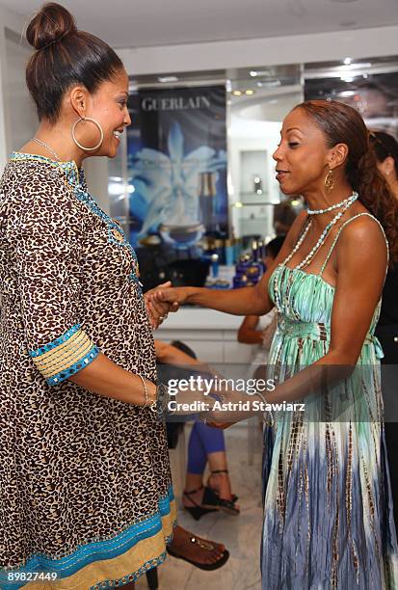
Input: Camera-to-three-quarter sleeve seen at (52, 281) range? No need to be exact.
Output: Estimated at 1.8m.
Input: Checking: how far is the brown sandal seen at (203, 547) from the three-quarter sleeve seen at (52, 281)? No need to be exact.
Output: Close to 1.0m.
